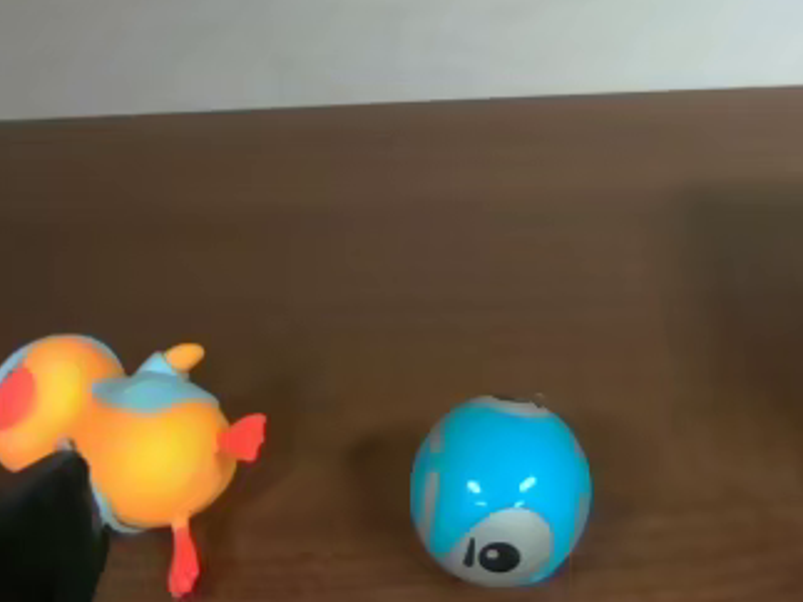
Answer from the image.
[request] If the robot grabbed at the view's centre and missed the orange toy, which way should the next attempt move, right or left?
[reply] left
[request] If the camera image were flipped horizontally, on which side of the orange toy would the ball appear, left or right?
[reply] left
